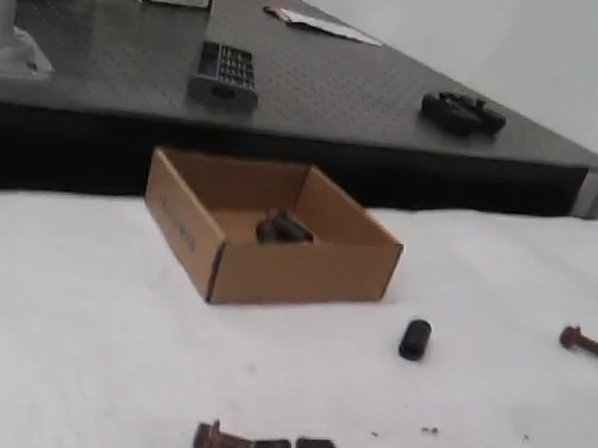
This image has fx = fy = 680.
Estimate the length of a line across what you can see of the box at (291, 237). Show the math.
Physical size ~ 18.9 cm
Opposite edges: (156, 221), (400, 250)
Size in pixels = sqrt((400 - 156)**2 + (250 - 221)**2) = 246 px
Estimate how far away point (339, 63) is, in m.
1.068
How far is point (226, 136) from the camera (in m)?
0.642
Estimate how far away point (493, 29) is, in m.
1.128
